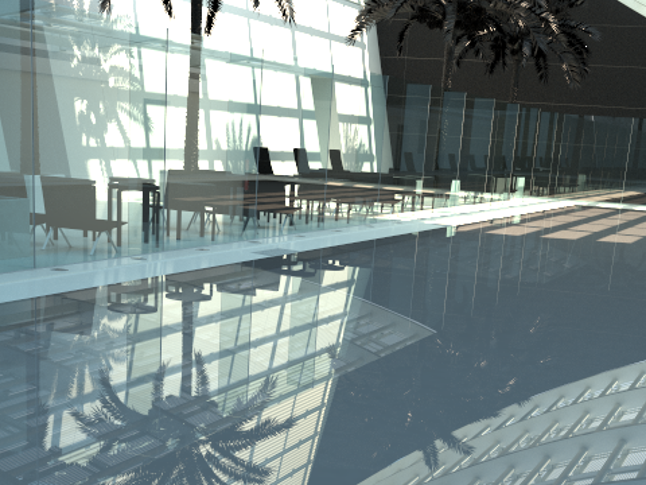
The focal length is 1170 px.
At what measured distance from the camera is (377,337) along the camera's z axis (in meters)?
10.1

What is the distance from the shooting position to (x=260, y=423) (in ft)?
22.1

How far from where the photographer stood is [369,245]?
18.9 metres

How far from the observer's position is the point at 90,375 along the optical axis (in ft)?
25.5

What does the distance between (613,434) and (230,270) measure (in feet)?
25.9

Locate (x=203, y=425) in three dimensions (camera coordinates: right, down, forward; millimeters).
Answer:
(-674, 1009, 6604)

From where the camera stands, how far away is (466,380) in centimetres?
842

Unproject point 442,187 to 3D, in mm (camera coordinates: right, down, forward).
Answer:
(2670, -1152, 27488)

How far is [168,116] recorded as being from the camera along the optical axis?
50.6 ft

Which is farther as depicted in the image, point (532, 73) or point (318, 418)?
point (532, 73)

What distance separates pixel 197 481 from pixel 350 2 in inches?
1467

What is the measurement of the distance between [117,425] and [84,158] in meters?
7.57

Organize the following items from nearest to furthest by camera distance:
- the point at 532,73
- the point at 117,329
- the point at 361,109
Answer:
the point at 117,329 < the point at 361,109 < the point at 532,73

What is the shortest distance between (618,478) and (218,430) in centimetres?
218

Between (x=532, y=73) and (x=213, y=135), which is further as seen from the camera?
(x=532, y=73)

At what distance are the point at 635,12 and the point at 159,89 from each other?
28.5 m

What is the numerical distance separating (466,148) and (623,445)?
22.6m

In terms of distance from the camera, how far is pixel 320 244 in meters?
18.5

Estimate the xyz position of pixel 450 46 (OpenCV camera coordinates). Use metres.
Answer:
(2.96, -4.38, 29.36)

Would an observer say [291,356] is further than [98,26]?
No

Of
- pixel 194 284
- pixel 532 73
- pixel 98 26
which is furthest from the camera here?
pixel 532 73

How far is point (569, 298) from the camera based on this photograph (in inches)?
541

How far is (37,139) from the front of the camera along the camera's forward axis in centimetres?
1280
